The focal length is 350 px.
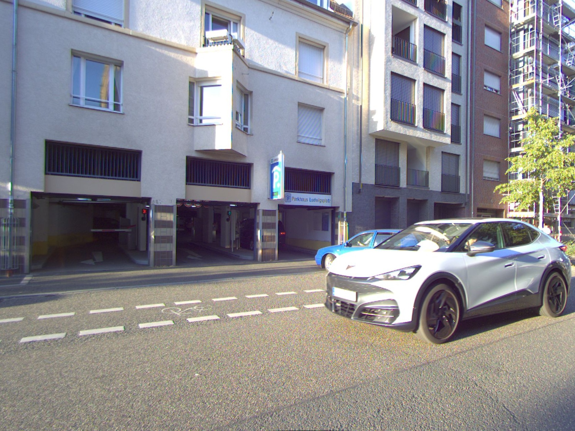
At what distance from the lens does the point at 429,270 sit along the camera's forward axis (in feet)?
14.6

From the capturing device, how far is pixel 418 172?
64.4 ft

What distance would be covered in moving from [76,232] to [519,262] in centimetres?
2360

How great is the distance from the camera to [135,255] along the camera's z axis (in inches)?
541

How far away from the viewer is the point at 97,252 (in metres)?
15.8

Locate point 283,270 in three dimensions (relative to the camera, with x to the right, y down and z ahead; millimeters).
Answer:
(-104, 1719, 11397)

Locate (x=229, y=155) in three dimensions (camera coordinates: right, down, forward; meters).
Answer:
(-2.18, -2.19, 13.59)

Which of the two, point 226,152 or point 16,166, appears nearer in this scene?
point 16,166

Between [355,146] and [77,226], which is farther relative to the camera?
[77,226]

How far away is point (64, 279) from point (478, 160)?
2211 cm

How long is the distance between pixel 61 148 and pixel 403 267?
40.7 feet

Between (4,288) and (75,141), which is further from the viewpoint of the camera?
(75,141)

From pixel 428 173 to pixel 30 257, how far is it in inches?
722

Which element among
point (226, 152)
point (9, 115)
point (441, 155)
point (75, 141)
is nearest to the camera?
point (9, 115)

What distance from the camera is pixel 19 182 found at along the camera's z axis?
10.6m

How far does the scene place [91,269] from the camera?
1085cm

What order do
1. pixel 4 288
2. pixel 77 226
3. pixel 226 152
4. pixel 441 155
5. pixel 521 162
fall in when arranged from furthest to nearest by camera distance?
pixel 77 226, pixel 441 155, pixel 521 162, pixel 226 152, pixel 4 288

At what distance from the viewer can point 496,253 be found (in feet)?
16.3

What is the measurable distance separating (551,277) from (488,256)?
1742 millimetres

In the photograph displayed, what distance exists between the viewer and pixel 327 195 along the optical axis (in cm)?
1610

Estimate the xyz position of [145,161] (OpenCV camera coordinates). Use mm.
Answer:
(-4710, -1714, 12157)

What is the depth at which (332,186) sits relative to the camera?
16.0 metres

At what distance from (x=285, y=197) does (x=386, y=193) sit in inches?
231
